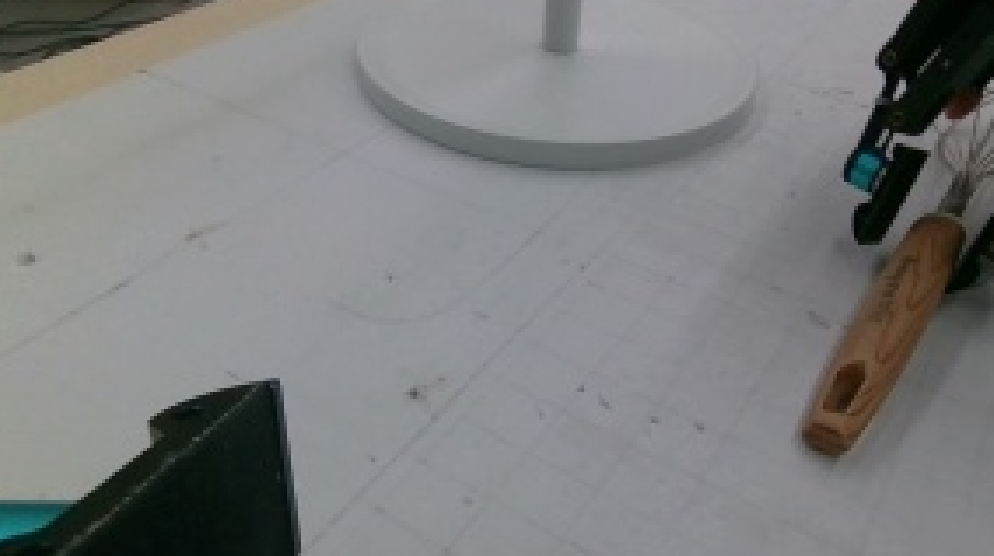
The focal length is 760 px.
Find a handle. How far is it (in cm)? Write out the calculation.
Location: (908, 291)
Edges: (855, 316), (913, 348)
Size in the image = sqrt((913 - 855)^2 + (348 - 316)^2) = 66 px
Real size ≈ 2.1 cm
Distance = focal length * real size / size in the image = 760 * 2.1 / 66 = 24.2 cm
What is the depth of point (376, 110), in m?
0.363
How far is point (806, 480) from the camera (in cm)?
22.8
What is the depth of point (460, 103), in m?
0.348
